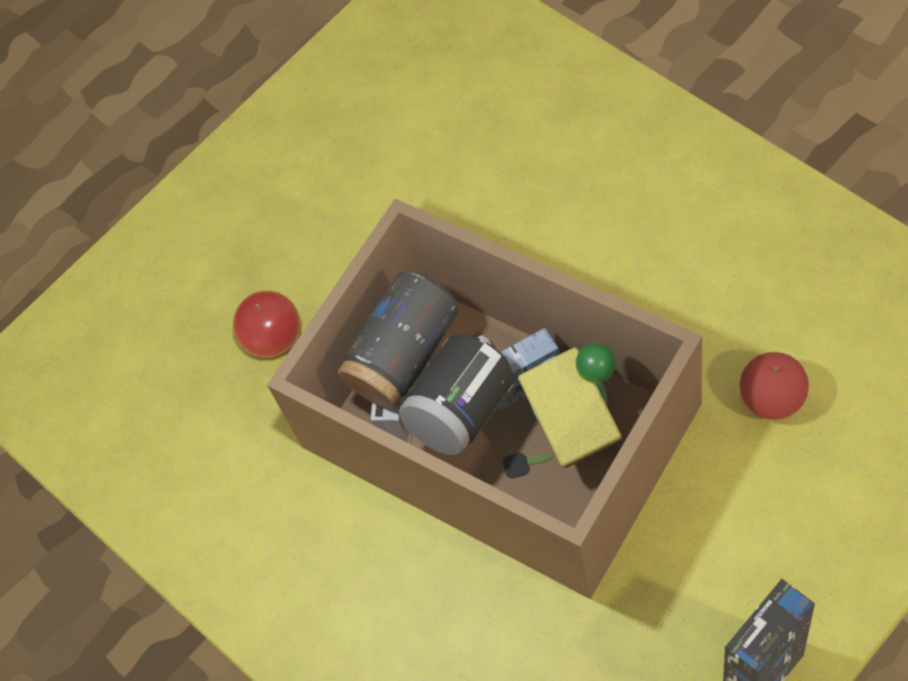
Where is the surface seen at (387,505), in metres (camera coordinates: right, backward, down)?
(-0.075, -1.759, 0.186)

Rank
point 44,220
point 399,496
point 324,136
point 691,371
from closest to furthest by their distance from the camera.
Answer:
point 691,371 → point 399,496 → point 324,136 → point 44,220

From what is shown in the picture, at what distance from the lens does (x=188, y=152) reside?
2963mm

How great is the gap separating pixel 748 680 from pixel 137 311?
2.875 feet

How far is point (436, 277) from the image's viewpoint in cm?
183.6

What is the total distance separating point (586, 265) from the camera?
186.5 cm

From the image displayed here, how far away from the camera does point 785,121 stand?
110.63 inches

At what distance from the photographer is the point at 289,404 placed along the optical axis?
167.4 cm

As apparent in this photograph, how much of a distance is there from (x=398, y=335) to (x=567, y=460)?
225mm

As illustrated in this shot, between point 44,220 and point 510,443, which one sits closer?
point 510,443

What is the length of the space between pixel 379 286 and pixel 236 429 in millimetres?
244

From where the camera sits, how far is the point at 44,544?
8.637ft

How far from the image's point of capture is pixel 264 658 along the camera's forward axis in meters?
1.70

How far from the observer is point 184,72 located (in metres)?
3.05

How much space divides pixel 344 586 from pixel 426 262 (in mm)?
384

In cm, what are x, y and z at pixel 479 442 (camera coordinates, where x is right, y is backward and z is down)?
(2.9, -177.6, 11.6)

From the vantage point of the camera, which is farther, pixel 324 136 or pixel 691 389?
pixel 324 136
